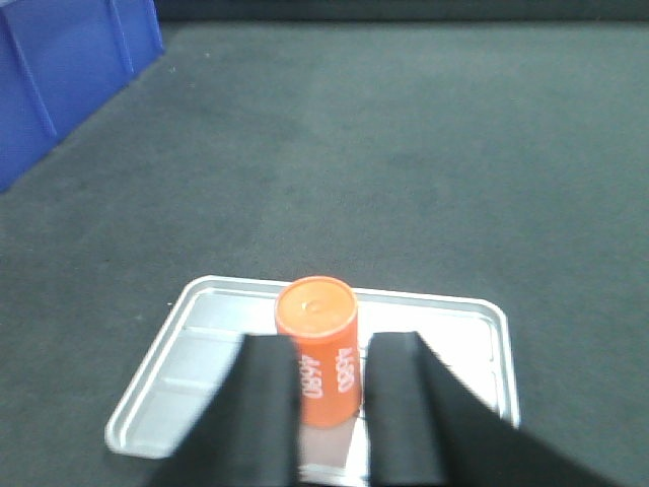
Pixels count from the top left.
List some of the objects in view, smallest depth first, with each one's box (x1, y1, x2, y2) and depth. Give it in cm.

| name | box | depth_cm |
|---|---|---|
| silver metal tray | [105, 276, 520, 487] | 34.1 |
| blue plastic bin | [0, 0, 163, 191] | 58.3 |

